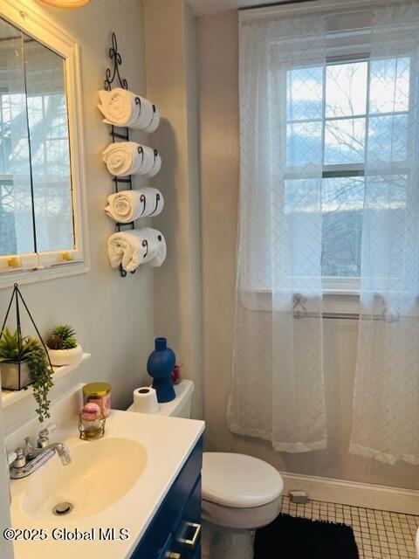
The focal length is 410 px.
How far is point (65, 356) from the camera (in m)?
1.19
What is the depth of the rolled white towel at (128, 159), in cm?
153.5
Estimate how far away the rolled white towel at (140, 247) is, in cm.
159.2
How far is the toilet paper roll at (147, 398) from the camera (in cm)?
157.6
